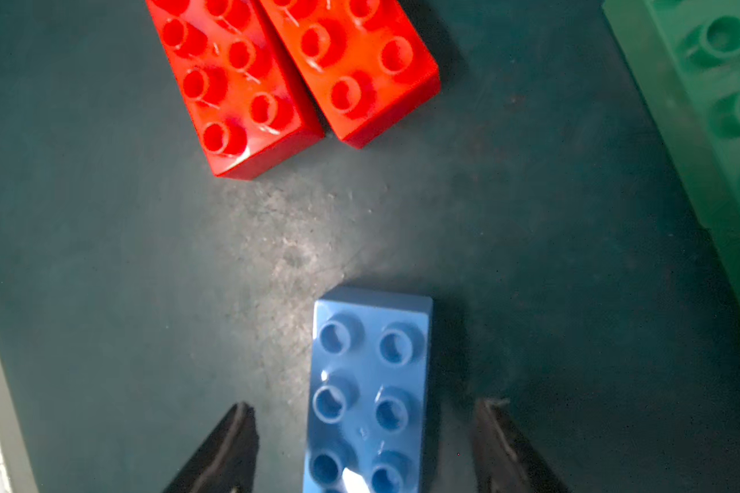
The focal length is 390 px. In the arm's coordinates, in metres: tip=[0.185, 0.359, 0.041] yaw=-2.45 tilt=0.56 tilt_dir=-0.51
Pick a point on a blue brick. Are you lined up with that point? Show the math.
Blue brick: at (366, 346)
Where the gripper would land: (354, 420)
Error right in the image ≈ 0.003 m
Error up in the image ≈ 0.018 m
Image right, in the arm's axes = (cos(yaw), sin(yaw)) = (cos(-2.45), sin(-2.45)) = (-0.770, -0.638)
Image up, in the arm's axes = (-sin(yaw), cos(yaw)) = (0.638, -0.770)
Move = error right × image right + error up × image up = 0.003 × (-0.770, -0.638) + 0.018 × (0.638, -0.770) = (0.009, -0.016) m
Goal = tip + move = (0.185, 0.359) + (0.009, -0.016) = (0.194, 0.343) m
Length of the move = √(0.009² + (-0.016)²) = 0.018 m
Lined up (within 0.02 m)? 0.018 < 0.02, so yes
